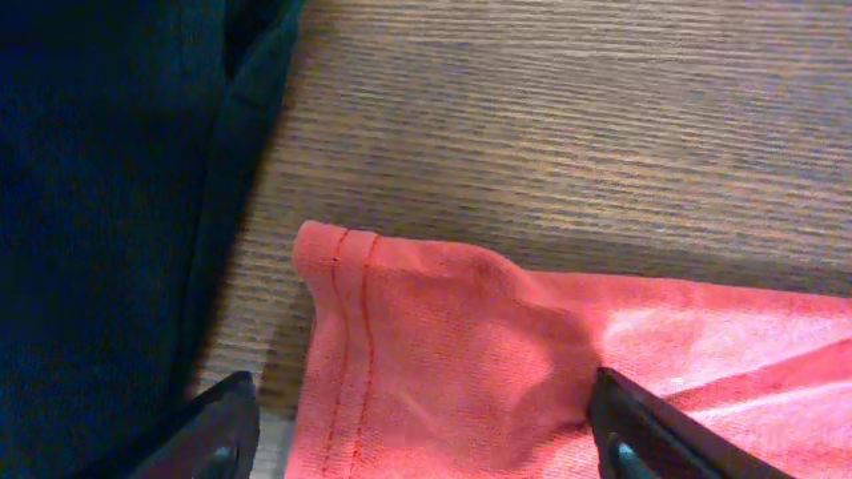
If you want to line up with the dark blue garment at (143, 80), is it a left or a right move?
left

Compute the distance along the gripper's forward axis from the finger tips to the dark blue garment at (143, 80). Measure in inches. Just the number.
1.3

